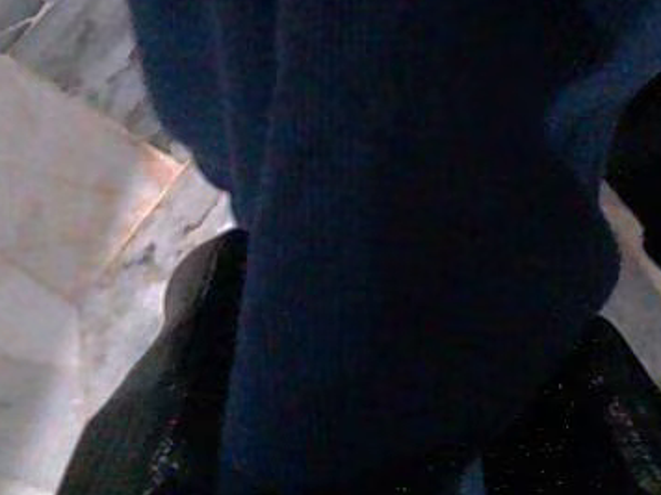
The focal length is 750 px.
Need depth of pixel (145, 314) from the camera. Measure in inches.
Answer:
roughly 31.7 in
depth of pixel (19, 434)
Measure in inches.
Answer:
roughly 30.6 in
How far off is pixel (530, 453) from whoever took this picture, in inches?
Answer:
roughly 2.8 in
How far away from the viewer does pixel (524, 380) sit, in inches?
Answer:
roughly 2.6 in
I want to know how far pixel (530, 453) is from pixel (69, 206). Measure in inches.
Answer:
roughly 33.5 in
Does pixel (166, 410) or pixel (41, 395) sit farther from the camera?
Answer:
pixel (41, 395)
